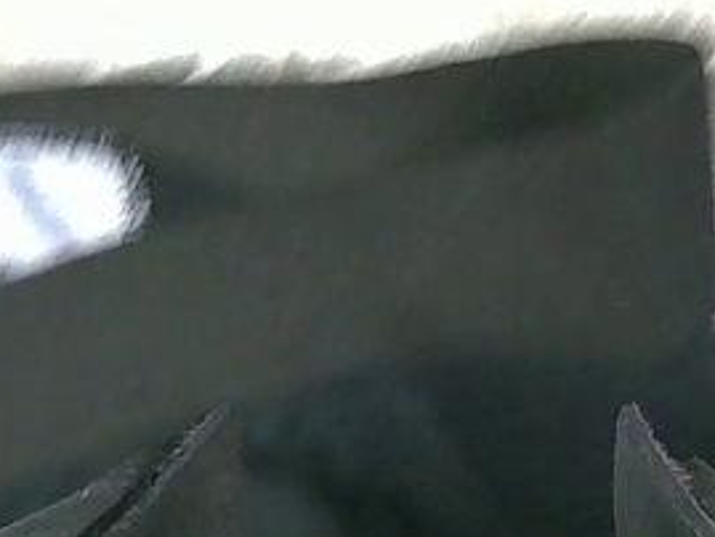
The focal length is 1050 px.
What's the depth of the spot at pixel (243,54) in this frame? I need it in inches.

About 7.2 in from the camera.

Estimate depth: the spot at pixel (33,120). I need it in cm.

Looks like 19.6 cm.

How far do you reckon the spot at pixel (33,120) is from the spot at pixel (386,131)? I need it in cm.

I'd say 6.8 cm.

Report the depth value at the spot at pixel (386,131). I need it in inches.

6.8 in, roughly.

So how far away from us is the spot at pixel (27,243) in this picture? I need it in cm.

I'd estimate 20.6 cm.

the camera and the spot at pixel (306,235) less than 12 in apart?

yes

